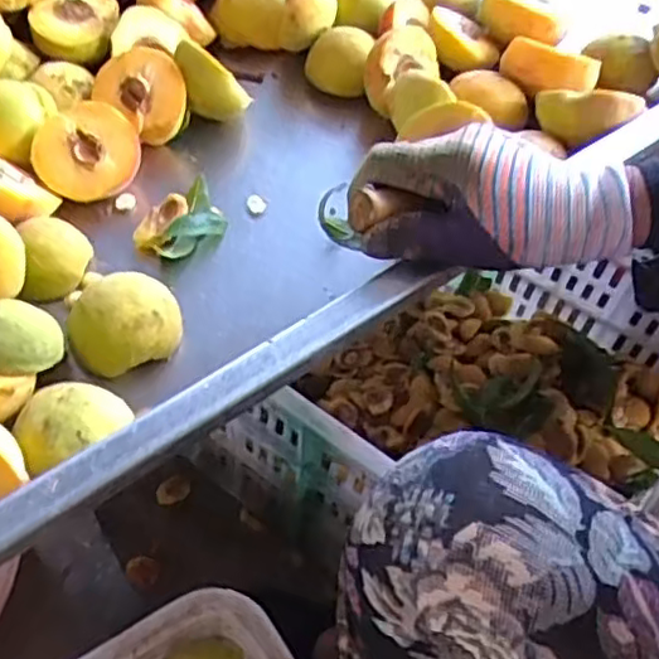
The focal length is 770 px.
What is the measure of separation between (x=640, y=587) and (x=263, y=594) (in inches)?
21.46

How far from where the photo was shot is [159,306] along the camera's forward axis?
0.445 meters

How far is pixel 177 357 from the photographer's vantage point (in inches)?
18.08

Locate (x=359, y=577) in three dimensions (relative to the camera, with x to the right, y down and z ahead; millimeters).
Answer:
(13, 111, 340)

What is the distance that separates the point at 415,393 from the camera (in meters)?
0.802

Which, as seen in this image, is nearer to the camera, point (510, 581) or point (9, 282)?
point (510, 581)

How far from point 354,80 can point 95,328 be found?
277mm

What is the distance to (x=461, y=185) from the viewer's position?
41.1cm

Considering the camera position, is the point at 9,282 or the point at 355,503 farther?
the point at 355,503

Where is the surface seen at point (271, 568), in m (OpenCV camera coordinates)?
(-0.062, 0.255, 0.811)

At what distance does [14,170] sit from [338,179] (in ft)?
0.702

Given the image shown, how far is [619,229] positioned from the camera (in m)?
0.406

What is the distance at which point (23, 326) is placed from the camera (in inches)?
15.70

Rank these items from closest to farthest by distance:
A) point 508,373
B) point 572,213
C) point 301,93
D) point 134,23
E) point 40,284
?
point 572,213 < point 40,284 < point 134,23 < point 301,93 < point 508,373

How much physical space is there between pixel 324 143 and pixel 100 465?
0.314 m

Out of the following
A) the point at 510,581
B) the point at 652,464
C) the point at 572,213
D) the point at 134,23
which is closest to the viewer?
the point at 510,581

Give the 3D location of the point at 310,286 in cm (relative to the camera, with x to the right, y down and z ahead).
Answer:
(-1.2, -2.7, 49.4)

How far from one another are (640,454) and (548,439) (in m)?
0.082

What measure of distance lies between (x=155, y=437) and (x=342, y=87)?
328 mm

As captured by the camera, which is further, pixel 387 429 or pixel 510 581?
pixel 387 429

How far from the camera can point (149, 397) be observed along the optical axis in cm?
44.0

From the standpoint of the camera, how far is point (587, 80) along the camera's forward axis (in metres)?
0.569

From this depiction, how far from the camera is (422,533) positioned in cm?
31.2
